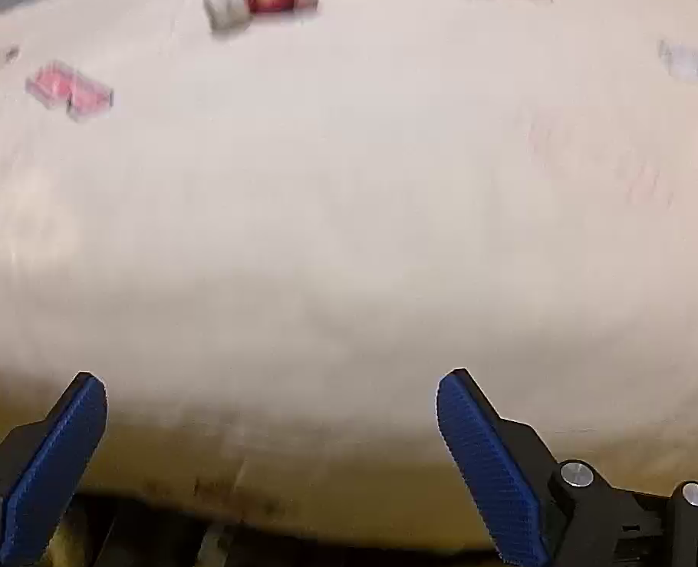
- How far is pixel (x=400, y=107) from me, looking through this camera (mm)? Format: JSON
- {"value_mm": 212}
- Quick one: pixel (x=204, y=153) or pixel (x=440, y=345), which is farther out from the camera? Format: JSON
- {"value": "pixel (x=204, y=153)"}
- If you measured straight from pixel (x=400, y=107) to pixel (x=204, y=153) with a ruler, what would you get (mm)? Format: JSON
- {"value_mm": 94}
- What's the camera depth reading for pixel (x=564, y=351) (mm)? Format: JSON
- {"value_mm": 143}
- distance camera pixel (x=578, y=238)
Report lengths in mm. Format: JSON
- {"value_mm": 155}
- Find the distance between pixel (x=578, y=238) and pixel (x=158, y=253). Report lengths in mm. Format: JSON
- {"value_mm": 156}
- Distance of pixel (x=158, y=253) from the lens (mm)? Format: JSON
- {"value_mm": 170}
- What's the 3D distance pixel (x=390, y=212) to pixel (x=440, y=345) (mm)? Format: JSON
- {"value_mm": 52}
